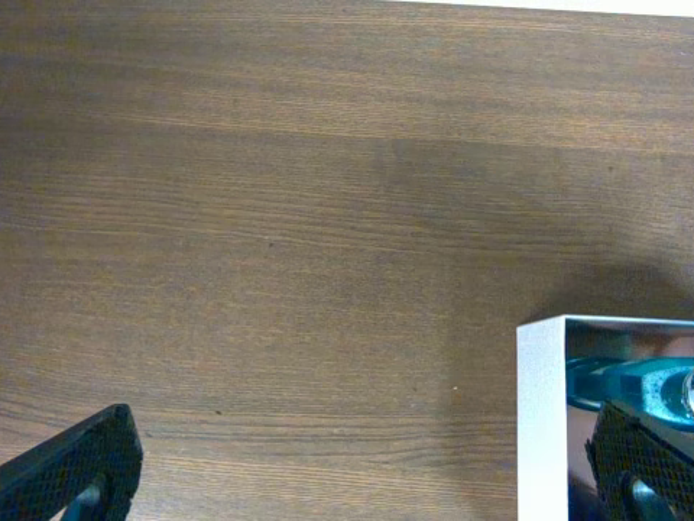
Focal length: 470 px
Q1. From the viewpoint of this shot, is point (380, 269) under 90 cm away? Format: JSON
A1. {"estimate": true}

Q2. Let me know the depth of point (60, 258). Use centimetres. Format: JSON
A2. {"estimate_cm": 41.5}

Q3. Which is farther from the spot the photo was taken from, point (474, 469) or point (104, 89)? Format: JSON
A3. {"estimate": "point (104, 89)"}

Q4. Tell me the distance from the viewpoint to point (55, 426). Use centimetres. Format: JSON
A4. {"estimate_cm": 38.2}

Q5. Find the depth of point (143, 83). Use centimetres. Format: JSON
A5. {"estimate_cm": 45.4}

Q6. Tell me how far into the scene point (388, 271) sits, measured from the camera. Use centimetres. Format: JSON
A6. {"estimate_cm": 39.8}

Q7. Could you work out the distance between point (143, 83) and point (388, 271) in centimetres? Format: JSON
A7. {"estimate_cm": 29.4}

